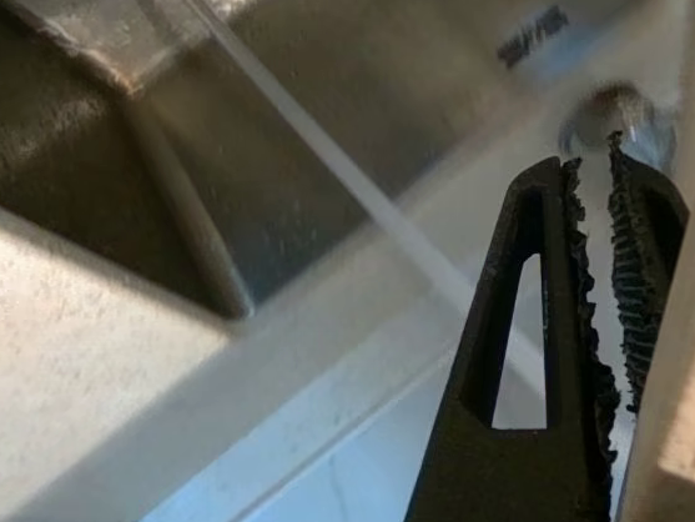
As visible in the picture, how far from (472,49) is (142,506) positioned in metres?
0.37

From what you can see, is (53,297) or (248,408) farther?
(248,408)

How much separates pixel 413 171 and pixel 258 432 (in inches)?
8.46

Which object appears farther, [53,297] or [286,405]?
[286,405]

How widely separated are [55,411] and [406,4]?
31.9cm

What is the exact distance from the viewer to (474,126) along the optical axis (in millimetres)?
495

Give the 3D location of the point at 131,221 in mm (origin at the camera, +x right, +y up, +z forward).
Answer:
(-116, 23, 477)

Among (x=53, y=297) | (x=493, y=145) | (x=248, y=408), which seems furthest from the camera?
(x=248, y=408)

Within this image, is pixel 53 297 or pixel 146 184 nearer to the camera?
pixel 53 297

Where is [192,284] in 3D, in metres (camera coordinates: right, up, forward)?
(-0.086, -0.012, 0.493)

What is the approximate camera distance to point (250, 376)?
1.750ft

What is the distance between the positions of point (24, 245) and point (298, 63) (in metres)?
0.25

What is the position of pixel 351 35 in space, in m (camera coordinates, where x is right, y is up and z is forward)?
(0.003, 0.152, 0.543)

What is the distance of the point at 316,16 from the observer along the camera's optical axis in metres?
0.56

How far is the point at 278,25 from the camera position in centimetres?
56.5

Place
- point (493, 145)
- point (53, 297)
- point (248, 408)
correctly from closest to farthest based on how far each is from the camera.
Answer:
point (53, 297) < point (493, 145) < point (248, 408)

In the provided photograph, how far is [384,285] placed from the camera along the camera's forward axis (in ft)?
1.76

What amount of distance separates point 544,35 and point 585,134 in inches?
2.91

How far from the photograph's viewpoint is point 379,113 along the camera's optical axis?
0.52m

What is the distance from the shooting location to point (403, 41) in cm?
52.8

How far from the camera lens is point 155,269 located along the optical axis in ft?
1.51

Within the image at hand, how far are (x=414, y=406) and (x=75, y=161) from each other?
0.26m

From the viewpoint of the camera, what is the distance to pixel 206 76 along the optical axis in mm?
575
